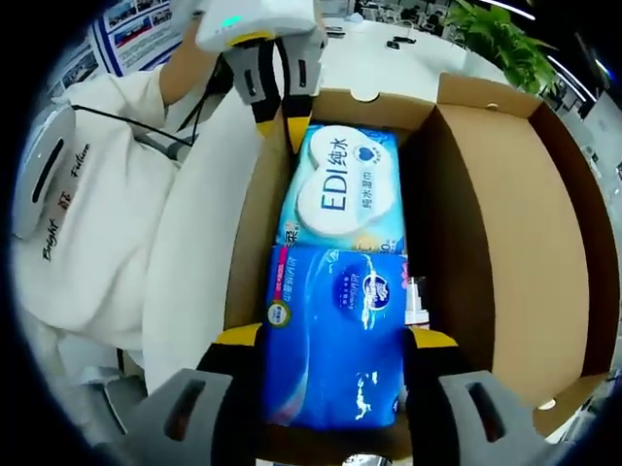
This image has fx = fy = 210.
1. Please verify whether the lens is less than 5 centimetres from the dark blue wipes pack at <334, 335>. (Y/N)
N
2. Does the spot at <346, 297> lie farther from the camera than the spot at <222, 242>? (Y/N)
N
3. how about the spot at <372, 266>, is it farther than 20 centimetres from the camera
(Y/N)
N
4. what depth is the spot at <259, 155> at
12.4 centimetres from the camera.
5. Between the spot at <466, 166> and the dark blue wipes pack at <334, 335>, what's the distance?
Around 15.6 centimetres.
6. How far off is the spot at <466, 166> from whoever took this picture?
Estimated at 12.6 centimetres.
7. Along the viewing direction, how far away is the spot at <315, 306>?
Approximately 12.3 centimetres.
